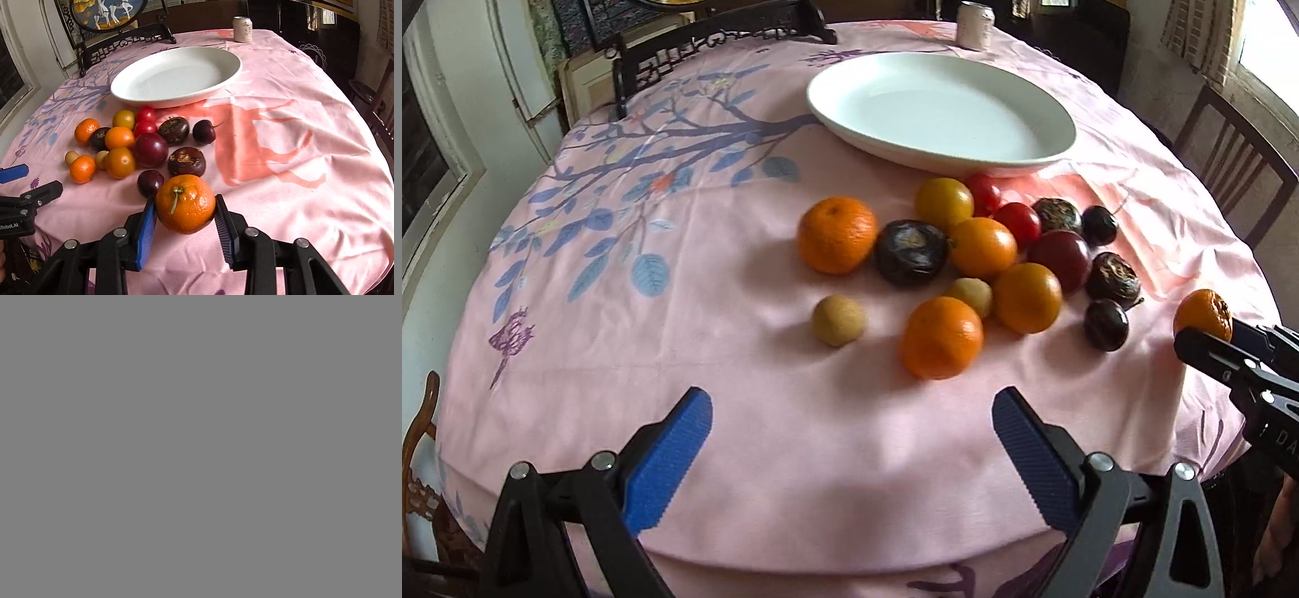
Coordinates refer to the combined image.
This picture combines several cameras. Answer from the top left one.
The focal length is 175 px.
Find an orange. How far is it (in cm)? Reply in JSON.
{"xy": [185, 208], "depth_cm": 9.7}
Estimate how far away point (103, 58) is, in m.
0.57
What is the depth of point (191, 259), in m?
0.12
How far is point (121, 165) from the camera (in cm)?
17.7
